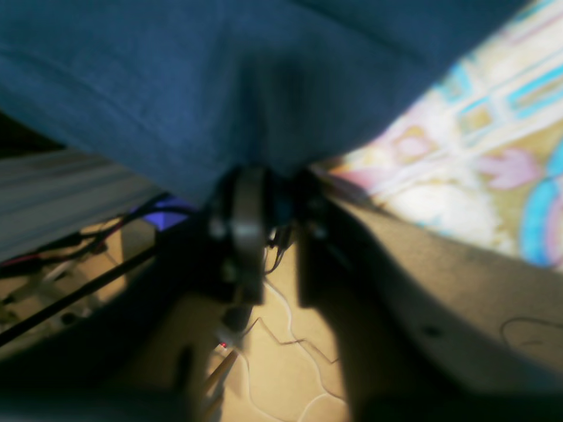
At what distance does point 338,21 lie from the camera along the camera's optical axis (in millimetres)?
85

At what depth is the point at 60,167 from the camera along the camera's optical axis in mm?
283

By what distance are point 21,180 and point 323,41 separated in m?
0.28

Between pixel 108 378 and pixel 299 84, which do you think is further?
pixel 299 84

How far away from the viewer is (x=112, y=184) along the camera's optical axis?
0.32 meters

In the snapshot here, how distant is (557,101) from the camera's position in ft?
0.27

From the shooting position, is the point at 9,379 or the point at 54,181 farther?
the point at 54,181

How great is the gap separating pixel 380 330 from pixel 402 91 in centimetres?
6.1

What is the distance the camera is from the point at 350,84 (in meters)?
0.09

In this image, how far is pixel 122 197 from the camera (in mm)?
329

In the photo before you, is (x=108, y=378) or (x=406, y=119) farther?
(x=406, y=119)

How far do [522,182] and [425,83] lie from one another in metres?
0.04

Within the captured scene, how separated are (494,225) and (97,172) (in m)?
0.32

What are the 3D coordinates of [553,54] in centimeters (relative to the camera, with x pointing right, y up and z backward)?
(6.6, 3.8, -7.8)

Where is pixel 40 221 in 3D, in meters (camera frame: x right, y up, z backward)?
(-0.200, -0.009, -0.260)

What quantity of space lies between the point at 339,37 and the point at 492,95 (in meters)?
0.04

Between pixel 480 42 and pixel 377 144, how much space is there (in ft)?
0.11

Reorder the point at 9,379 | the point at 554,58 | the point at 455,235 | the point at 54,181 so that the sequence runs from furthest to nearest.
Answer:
the point at 54,181, the point at 455,235, the point at 554,58, the point at 9,379

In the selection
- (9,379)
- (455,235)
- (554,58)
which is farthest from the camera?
(455,235)

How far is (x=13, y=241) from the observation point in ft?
0.80

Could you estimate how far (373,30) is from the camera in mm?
82

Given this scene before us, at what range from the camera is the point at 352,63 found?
8.6 centimetres

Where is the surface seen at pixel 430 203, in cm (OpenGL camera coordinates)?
(4.6, 0.2, -10.0)
